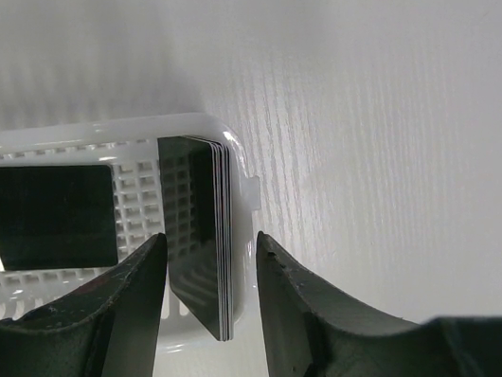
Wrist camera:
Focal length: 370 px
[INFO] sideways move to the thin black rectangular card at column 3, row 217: Left by 10 cm
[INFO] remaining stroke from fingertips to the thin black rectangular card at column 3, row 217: 3 cm
